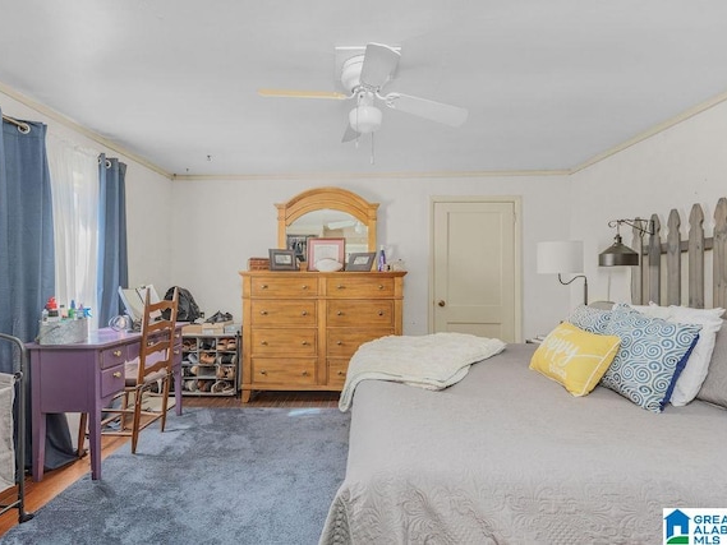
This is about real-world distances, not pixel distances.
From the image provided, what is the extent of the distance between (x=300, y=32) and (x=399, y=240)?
9.80ft

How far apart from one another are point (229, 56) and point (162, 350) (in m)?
2.23

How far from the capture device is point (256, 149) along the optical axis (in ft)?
13.0

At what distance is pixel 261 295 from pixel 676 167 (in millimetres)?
3455

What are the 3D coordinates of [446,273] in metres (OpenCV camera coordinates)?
(0.88, 0.01, 4.87)

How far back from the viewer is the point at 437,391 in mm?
1982

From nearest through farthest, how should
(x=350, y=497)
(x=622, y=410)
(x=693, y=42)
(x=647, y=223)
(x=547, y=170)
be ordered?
(x=350, y=497) → (x=622, y=410) → (x=693, y=42) → (x=647, y=223) → (x=547, y=170)

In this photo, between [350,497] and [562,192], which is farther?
[562,192]

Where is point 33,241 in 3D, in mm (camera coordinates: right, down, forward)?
(-2059, -191, 2783)

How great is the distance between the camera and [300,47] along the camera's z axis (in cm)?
220

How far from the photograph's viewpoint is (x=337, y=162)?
4.41 meters

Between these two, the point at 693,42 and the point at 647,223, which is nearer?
the point at 693,42

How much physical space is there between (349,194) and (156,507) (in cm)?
332

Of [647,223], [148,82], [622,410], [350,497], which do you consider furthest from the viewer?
[647,223]

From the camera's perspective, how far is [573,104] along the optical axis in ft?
9.85

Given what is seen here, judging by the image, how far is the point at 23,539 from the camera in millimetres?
2006

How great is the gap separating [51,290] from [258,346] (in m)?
1.81

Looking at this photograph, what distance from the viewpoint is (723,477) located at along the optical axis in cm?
122

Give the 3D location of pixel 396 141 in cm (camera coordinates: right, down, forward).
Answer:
(27, -108, 376)

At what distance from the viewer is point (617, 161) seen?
3.97 m

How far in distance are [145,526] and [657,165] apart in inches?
158

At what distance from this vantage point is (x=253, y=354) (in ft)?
14.0

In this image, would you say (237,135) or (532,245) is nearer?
(237,135)
